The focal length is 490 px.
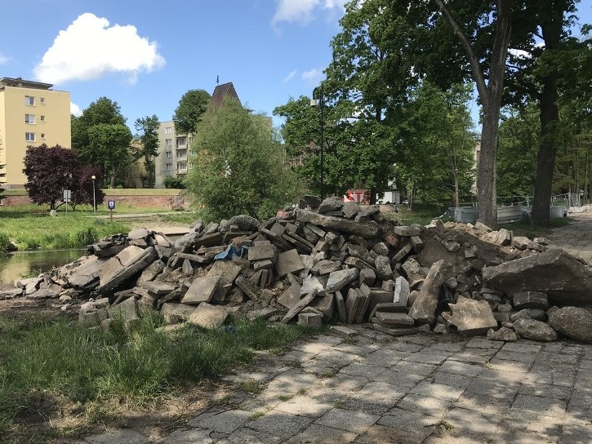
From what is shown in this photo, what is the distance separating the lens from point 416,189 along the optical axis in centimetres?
4435

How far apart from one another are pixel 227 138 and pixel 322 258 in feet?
64.1

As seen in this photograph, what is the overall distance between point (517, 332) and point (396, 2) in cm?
1582

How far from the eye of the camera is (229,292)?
773 centimetres

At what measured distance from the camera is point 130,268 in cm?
931

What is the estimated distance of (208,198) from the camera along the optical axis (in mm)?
25810

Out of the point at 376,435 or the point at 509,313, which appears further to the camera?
the point at 509,313

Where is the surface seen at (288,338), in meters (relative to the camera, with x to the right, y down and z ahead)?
(-0.09, 1.44, 6.02)

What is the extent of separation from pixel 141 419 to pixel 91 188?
1890 inches

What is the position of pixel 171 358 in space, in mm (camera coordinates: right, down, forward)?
(-1146, 1255, 4424)

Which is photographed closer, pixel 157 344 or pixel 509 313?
pixel 157 344

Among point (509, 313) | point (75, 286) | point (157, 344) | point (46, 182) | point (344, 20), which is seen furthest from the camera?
point (46, 182)

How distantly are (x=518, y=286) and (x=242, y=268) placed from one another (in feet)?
13.5

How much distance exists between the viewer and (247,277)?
7.93m

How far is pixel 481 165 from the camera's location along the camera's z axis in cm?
1636

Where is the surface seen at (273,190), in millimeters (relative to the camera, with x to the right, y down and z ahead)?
(-1205, -1699, 26451)

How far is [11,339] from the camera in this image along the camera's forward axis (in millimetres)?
6319

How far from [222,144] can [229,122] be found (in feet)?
4.17

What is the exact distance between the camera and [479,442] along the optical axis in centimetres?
338

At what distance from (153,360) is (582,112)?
55.9 ft

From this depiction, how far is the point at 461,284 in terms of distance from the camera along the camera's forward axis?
291 inches

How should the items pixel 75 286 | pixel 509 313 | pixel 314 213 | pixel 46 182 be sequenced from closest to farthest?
pixel 509 313, pixel 314 213, pixel 75 286, pixel 46 182

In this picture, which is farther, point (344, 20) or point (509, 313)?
point (344, 20)
